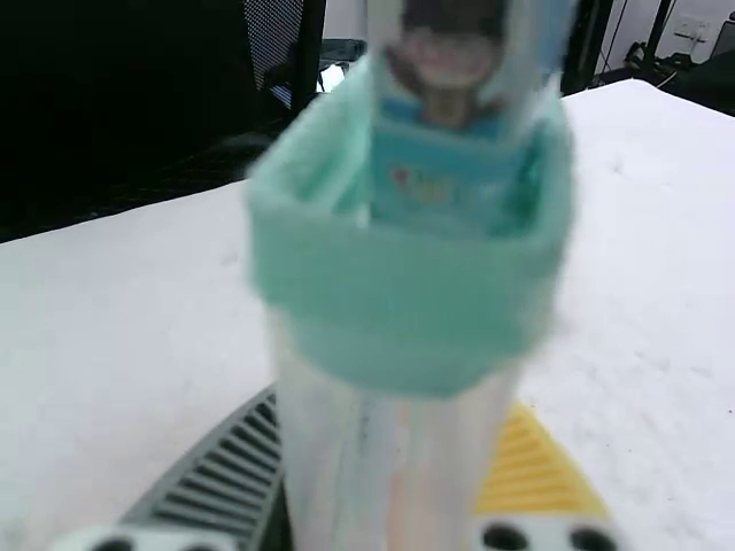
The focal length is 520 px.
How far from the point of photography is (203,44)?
55.3cm

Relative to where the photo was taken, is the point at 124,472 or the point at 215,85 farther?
the point at 215,85

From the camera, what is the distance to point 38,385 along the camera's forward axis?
304mm

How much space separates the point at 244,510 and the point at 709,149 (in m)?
0.597

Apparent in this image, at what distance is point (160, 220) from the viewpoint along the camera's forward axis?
429 millimetres

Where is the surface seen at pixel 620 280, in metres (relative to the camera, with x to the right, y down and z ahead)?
(0.183, 0.003, 0.377)

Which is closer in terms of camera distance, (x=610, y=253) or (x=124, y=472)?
(x=124, y=472)

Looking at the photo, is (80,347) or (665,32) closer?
(80,347)

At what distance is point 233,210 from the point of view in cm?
44.5

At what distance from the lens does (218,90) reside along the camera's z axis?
23.37 inches

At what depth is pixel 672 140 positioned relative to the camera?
55.2cm

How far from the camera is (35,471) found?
10.33 inches

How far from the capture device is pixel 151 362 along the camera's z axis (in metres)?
0.318

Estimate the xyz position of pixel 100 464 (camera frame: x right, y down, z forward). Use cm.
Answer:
(-13.7, 9.6, 26.6)

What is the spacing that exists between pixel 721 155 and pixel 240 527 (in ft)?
1.956

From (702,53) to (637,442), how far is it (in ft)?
10.319

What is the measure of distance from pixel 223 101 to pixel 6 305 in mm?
346

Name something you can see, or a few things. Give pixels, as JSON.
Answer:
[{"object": "teal pouch", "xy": [403, 299]}]
